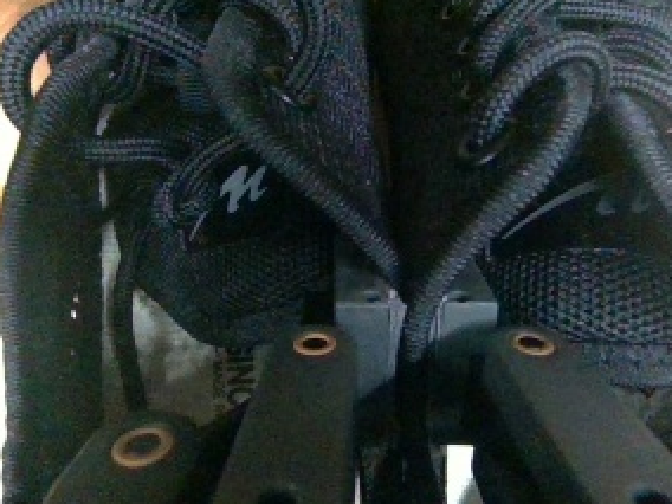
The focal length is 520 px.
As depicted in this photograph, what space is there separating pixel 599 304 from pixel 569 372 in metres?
0.026

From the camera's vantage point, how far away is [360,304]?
0.267 feet

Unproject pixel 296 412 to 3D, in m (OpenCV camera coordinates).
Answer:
(-0.005, 0.019, 0.061)

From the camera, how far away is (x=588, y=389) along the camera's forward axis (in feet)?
0.209

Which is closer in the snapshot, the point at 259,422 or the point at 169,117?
the point at 259,422

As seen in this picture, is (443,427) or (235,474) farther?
(443,427)

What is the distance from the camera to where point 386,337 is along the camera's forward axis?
0.082 meters

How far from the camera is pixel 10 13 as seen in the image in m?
0.213

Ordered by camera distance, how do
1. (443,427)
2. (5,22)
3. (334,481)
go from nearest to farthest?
1. (334,481)
2. (443,427)
3. (5,22)

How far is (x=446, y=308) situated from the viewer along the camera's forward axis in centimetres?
8.1

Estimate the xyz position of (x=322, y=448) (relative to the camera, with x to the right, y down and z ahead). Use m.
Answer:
(-0.001, 0.021, 0.056)

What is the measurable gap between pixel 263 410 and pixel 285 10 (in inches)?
2.71

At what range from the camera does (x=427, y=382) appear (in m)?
0.083

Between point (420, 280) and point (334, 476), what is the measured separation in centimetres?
3.8

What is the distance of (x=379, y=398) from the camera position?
0.084 m

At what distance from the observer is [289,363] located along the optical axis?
71 millimetres

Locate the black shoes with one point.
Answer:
[259,105]
